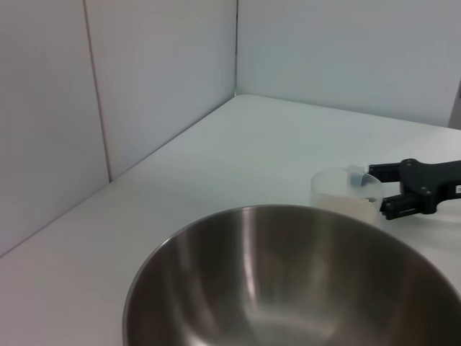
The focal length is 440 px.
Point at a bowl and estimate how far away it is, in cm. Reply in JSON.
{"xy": [302, 289], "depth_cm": 39.3}
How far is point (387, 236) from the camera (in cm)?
36.0
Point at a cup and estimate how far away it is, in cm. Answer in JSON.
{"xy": [344, 192], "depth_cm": 48.3}
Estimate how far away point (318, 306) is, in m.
0.388
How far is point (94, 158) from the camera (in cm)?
55.2
